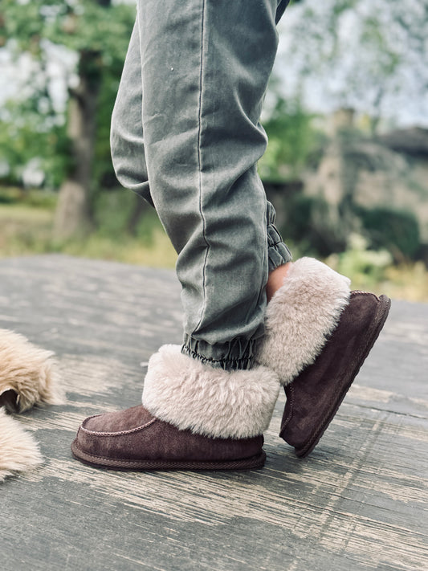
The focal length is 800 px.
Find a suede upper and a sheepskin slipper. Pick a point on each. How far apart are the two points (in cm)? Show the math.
Suede upper: pixel (156, 440), depth ≈ 107.2 cm
Sheepskin slipper: pixel (185, 419), depth ≈ 106.5 cm
Offset across the image ≈ 4.9 cm
Depth offset = 107.2 − 106.5 = 0.7 cm
Straight-line distance = √(offset across the image² + depth offset²) = √(4.9² + 0.7²) = 4.9 cm
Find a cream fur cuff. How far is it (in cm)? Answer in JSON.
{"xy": [209, 395], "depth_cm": 105.7}
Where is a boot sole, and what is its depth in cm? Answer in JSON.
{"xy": [165, 464], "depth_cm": 107.6}
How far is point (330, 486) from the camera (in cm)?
106.0
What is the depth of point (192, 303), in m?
1.05
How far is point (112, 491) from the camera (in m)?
1.02
